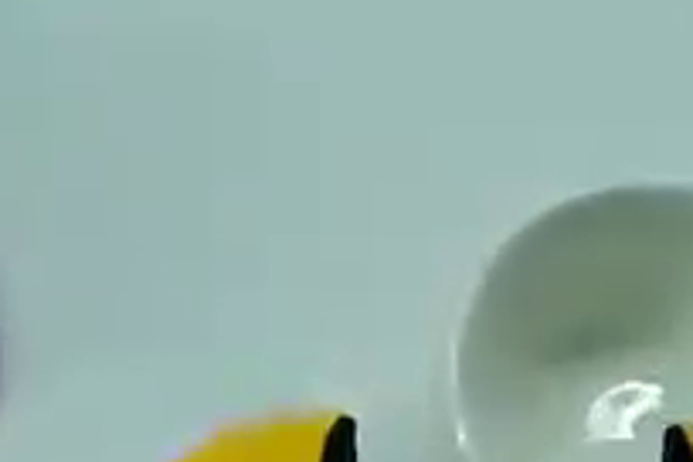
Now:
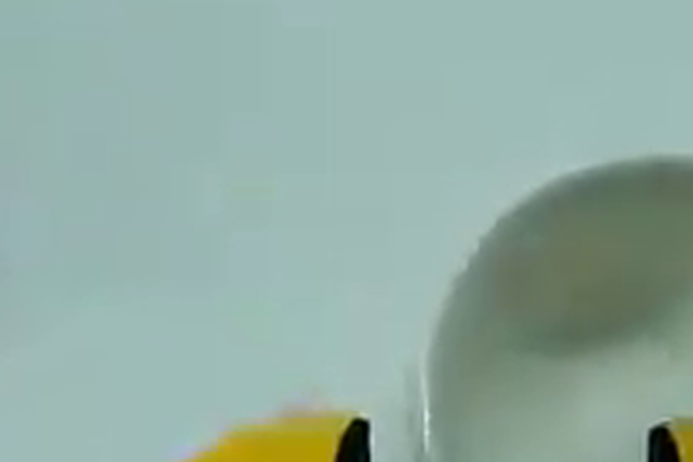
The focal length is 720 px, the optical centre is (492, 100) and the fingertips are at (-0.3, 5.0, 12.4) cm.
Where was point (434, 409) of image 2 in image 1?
[466, 417]
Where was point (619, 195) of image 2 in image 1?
[614, 218]
